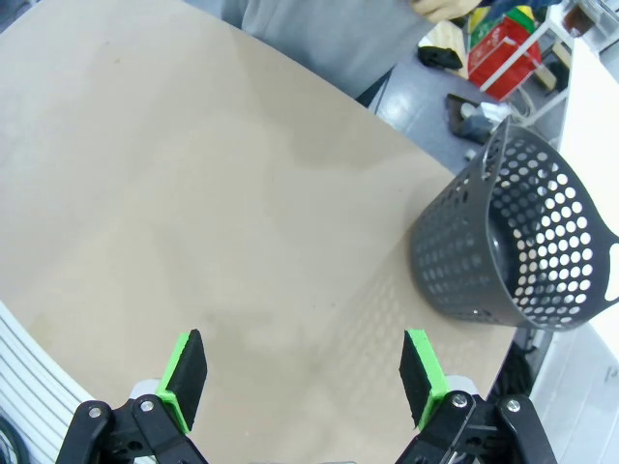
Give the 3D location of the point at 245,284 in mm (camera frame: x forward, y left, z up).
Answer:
(444, 82, -53)

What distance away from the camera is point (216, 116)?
0.491m

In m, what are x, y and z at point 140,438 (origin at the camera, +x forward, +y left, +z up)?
(0.081, 0.048, -0.056)

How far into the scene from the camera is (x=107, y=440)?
78 millimetres

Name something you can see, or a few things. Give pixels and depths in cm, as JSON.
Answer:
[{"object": "black perforated basket", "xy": [517, 242], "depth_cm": 52.8}]

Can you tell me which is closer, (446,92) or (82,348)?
(82,348)

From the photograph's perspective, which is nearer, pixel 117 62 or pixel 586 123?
pixel 117 62

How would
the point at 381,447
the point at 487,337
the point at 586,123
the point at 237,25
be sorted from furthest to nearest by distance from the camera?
the point at 586,123, the point at 237,25, the point at 487,337, the point at 381,447

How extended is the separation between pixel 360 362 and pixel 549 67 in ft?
9.704

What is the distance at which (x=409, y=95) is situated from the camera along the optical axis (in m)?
1.707

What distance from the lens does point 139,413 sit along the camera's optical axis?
0.085m

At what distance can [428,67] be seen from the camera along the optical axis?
1.802 meters

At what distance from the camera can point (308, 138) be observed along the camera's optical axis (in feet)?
1.687

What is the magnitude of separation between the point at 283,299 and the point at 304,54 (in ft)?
1.363

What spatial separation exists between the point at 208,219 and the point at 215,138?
0.406ft

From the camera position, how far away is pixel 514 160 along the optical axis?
42.4 cm

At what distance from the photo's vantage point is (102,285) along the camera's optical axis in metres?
0.400

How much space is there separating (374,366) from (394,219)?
215 mm
